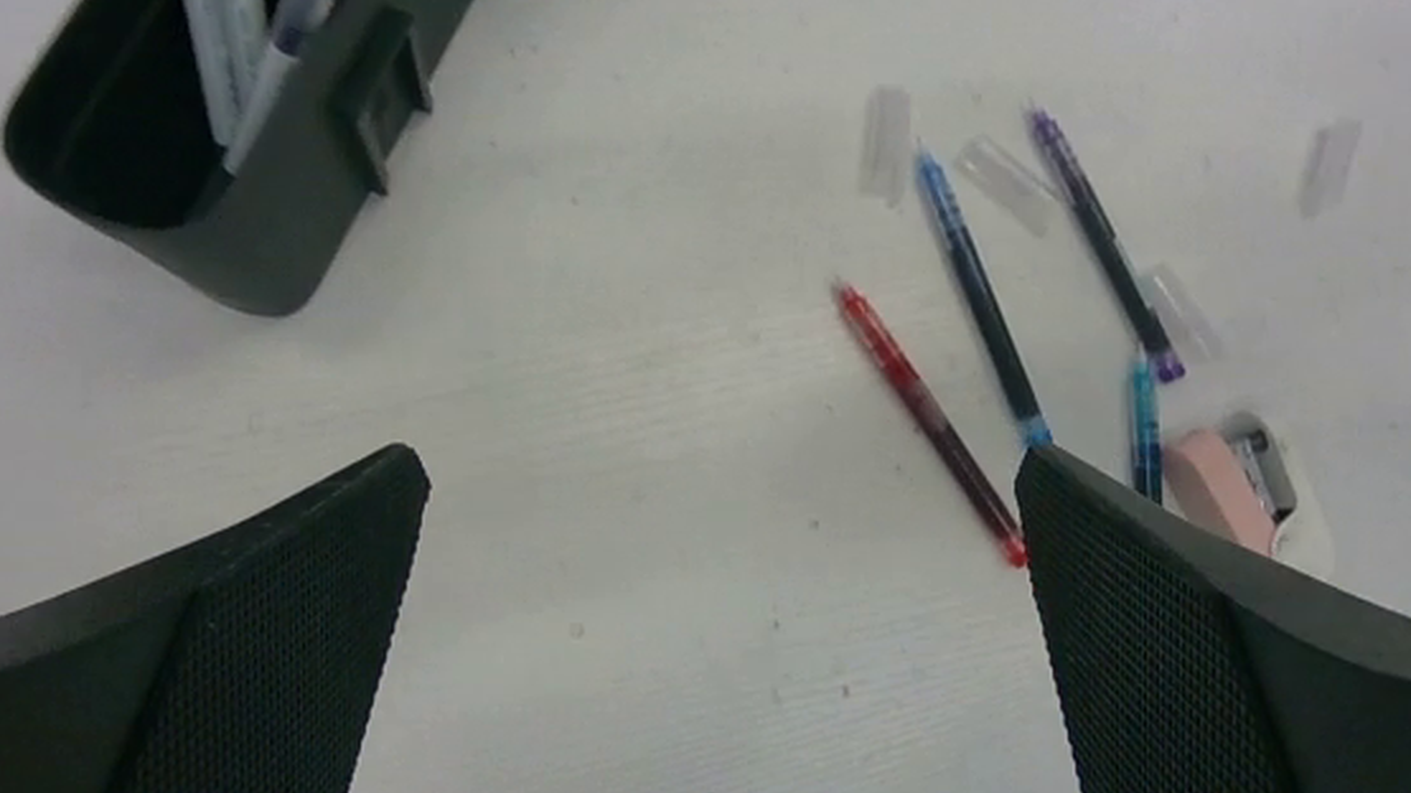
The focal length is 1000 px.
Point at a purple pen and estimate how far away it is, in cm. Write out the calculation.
Pixel: (1056, 148)
Edges: (1035, 109), (1175, 380)
Size in the image = sqrt((1175 - 1035)^2 + (380 - 109)^2) = 305 px
Physical size ≈ 11.8 cm
Distance = focal length * physical size / size in the image = 1000 * 11.8 / 305 = 38.7 cm
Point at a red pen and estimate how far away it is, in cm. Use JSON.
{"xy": [858, 311], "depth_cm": 35.4}
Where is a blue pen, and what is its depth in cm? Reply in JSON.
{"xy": [954, 230], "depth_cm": 36.8}
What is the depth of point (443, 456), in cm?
31.9
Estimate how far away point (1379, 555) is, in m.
0.39
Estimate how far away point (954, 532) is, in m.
0.35
